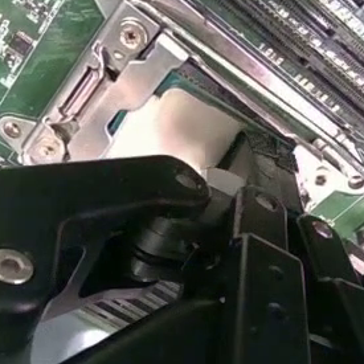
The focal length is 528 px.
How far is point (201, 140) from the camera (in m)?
0.156
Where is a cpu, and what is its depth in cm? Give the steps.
Location: (185, 125)
Edges: (128, 113), (216, 162)
Size in pixels = sqrt((216 - 128)**2 + (162 - 113)**2) = 101 px
Actual size ~ 3.0 cm
Depth = focal length * actual size / size in pixels = 528 * 3.0 / 101 = 15.7 cm
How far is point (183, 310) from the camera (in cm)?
8.1
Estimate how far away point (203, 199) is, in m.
0.112
